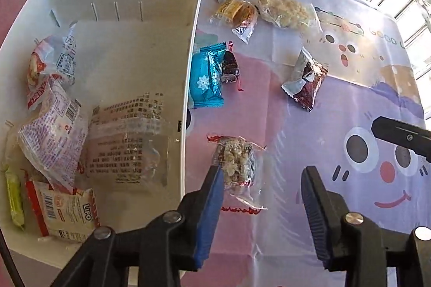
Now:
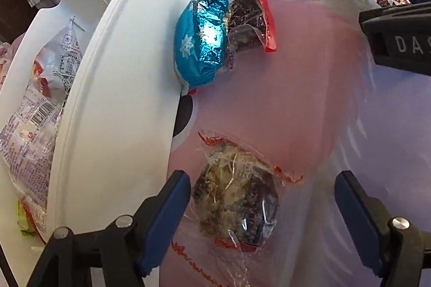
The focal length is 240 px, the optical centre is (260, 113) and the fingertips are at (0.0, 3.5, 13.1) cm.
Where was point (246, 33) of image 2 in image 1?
[230, 78]
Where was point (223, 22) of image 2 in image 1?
[220, 70]
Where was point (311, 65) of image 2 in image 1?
[258, 99]
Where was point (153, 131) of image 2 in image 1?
[184, 132]
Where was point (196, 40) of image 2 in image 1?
[211, 80]
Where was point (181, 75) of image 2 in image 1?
[193, 97]
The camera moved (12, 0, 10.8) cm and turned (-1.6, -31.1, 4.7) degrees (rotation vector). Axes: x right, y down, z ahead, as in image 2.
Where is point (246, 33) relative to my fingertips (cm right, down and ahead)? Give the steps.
Same point in image 1: (230, 78)
Lens distortion: small
Without the rotation = (230, 78) rotated by (1.6, 31.1, -4.7) degrees = (363, 65)
Disparity in x = 363 - 246 = 117 px
Pixels from centre = 363 - 260 = 103 px
Depth = (focal length * move right - pixels from centre * move ahead) / disparity = (240 * 12 - 103 * 10.8) / 117 = (2880 - 1112.4) / 117 = 1767.6 / 117 = 15.1 cm
Right of the camera ~ -0.9 cm
Down from the camera ~ -5.2 cm
Offset = (right, down, depth) - fingertips = (-0.9, -5.2, 15.1) - (0.0, 3.5, 13.1) = (-0.9, -8.7, 2.0) cm
Between the fingers? no
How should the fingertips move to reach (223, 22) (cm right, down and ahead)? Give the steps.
Same point in image 1: (220, 70)
Lens distortion: small
Without the rotation = (220, 70) rotated by (1.6, 31.1, -4.7) degrees = (351, 58)
Disparity in x = 351 - 223 = 128 px
Pixels from centre = 351 - 260 = 91 px
Depth = (focal length * move right - pixels from centre * move ahead) / disparity = (240 * 12 - 91 * 10.8) / 128 = (2880 - 982.8) / 128 = 1897.2 / 128 = 14.8 cm
Right of the camera ~ -2.4 cm
Down from the camera ~ -6.0 cm
Offset = (right, down, depth) - fingertips = (-2.4, -6.0, 14.8) - (0.0, 3.5, 13.1) = (-2.4, -9.5, 1.7) cm
Between the fingers? no
